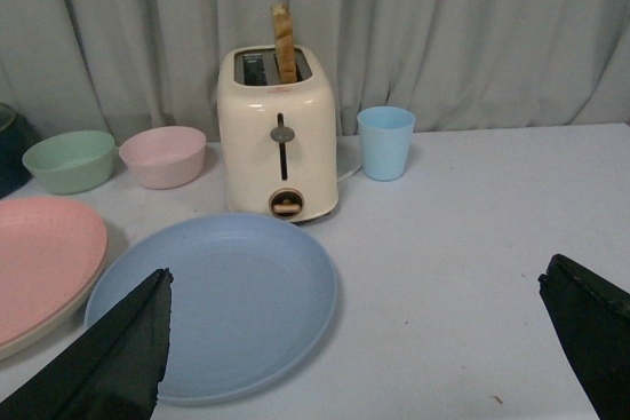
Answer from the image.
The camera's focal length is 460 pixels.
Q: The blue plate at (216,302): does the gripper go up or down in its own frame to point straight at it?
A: Down.
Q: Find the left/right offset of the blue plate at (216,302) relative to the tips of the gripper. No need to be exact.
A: 90 millimetres left.
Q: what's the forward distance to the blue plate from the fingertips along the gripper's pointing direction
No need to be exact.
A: About 235 millimetres.
